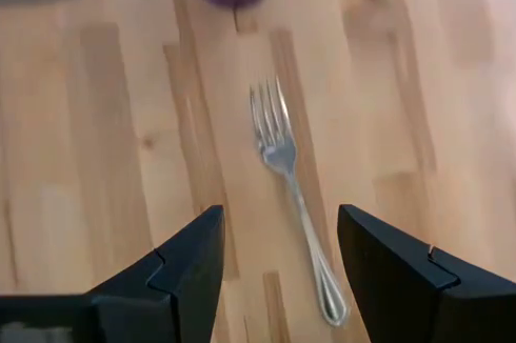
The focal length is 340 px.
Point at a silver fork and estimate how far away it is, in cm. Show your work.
Location: (276, 145)
Endpoints: (259, 84), (333, 326)
Size in the image = √((333 - 259)² + (326 - 84)²) = 253 px
Real size ≈ 19.3 cm
Distance = focal length × real size / size in the image = 340 × 19.3 / 253 = 25.9 cm
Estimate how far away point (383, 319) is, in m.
0.08
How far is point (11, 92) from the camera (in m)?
0.24
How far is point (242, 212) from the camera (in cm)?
25.7
